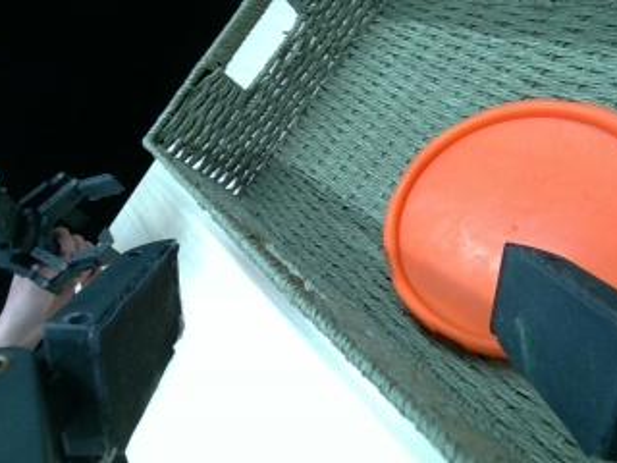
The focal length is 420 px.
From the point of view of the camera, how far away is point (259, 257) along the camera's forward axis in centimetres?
20.2

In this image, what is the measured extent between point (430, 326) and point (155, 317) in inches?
7.50

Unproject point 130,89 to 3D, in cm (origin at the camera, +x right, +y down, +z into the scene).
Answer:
(-29.8, -23.7, 68.8)

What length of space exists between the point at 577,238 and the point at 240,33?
281 millimetres

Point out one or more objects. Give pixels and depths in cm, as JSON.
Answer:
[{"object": "disc", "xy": [540, 211], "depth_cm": 23.4}]

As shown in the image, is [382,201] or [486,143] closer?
[486,143]

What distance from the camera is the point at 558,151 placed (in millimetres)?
237

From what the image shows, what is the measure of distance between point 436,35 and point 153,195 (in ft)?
1.30

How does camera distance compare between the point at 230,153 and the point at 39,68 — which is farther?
the point at 39,68

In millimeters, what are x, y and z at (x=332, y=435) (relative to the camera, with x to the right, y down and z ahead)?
(16, 133, 273)

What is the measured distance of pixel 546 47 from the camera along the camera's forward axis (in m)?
0.28

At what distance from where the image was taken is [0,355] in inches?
2.44

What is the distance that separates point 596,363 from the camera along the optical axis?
7.0 centimetres

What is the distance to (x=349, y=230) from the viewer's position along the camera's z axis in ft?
1.06

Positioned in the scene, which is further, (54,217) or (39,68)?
(39,68)

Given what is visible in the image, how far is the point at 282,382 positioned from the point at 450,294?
14.5 cm

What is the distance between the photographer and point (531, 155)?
24.5 centimetres

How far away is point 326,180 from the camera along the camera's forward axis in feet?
1.18
